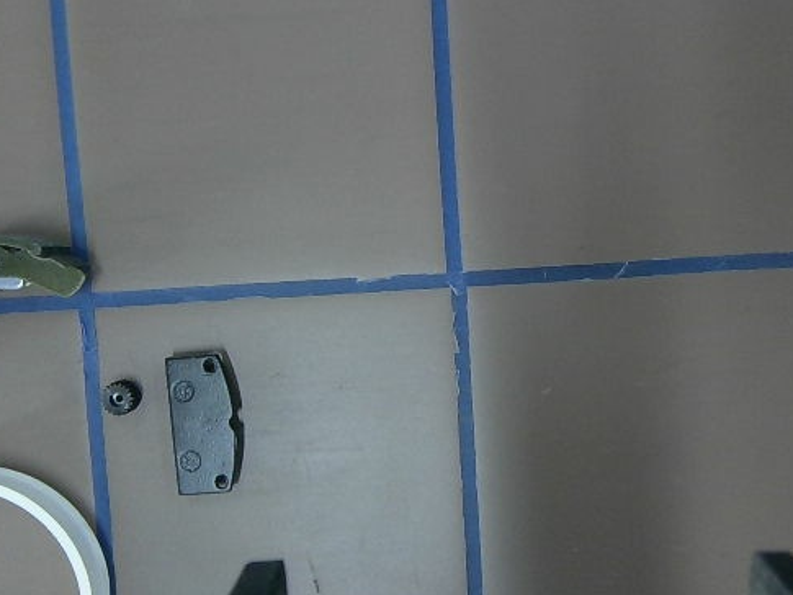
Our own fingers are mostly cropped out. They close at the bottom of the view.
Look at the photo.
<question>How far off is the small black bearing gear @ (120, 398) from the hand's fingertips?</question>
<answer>Estimated at 39.6 centimeters.</answer>
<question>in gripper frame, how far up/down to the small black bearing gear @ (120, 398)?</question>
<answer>The gripper should go 4.1 centimeters down.</answer>
